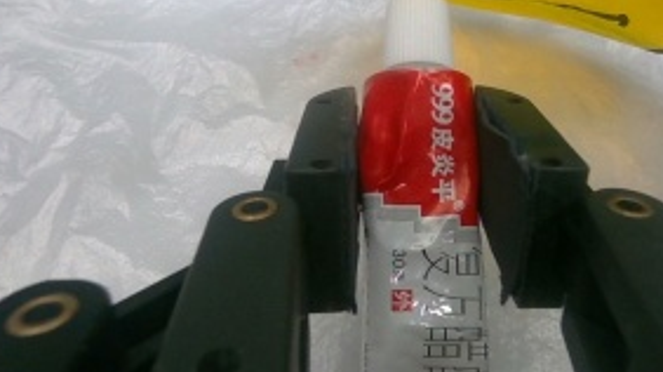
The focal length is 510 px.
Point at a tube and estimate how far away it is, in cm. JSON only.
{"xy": [410, 189], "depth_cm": 9.3}
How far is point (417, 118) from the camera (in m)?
0.092
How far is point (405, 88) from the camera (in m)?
0.089
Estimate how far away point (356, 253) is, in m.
0.085
